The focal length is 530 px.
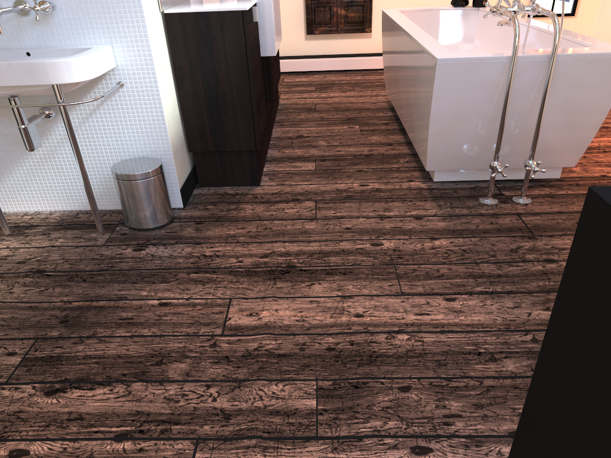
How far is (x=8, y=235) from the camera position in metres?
2.37

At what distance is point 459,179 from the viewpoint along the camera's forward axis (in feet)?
8.78

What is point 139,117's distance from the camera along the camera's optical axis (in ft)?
7.63

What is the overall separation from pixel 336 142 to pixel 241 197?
98cm

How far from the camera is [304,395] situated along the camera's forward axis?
4.82ft

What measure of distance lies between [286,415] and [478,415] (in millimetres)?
504

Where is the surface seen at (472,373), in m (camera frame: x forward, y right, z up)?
(1.52, 0.48, -0.35)

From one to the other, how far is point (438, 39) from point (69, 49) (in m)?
2.86

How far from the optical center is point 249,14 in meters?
2.40

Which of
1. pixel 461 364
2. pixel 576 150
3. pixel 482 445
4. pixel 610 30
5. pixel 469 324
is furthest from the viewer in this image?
pixel 610 30

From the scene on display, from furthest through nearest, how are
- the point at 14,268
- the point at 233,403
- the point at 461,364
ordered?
the point at 14,268 > the point at 461,364 > the point at 233,403

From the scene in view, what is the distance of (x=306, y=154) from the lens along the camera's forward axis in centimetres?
319

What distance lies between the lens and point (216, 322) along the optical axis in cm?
176

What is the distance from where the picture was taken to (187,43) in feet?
7.85

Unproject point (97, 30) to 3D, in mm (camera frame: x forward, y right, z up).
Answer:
(2139, -841, 891)

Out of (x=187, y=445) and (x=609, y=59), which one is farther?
(x=609, y=59)

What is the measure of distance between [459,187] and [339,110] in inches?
65.1

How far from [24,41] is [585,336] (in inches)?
91.1

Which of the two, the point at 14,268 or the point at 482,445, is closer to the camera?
the point at 482,445

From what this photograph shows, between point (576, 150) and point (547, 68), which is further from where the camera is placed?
point (576, 150)

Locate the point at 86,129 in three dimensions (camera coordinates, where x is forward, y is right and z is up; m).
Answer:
(2.36, -0.98, 0.54)

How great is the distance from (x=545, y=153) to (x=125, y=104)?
1959mm

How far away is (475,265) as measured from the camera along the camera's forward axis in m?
2.02
